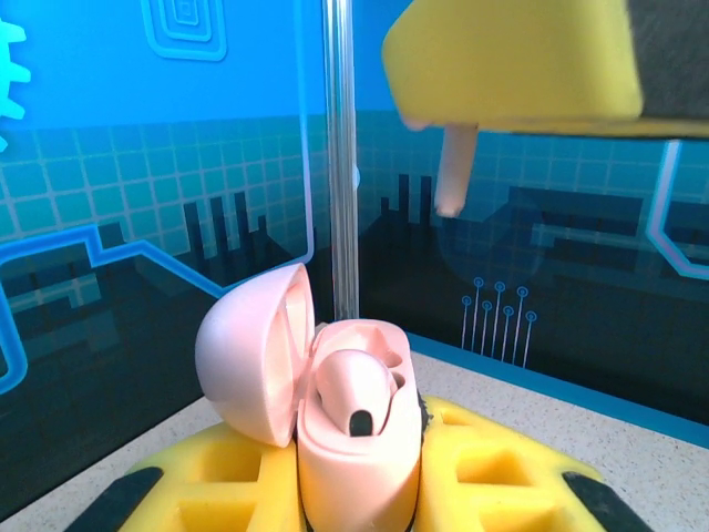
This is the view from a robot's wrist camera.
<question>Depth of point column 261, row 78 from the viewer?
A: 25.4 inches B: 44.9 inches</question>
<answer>A</answer>
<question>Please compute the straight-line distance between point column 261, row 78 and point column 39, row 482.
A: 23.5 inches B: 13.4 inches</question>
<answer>A</answer>
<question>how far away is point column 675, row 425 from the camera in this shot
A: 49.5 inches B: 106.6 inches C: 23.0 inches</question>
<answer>C</answer>
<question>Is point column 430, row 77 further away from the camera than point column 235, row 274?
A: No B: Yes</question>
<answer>A</answer>
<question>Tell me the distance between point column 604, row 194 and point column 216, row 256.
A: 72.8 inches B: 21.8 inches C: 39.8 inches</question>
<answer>B</answer>
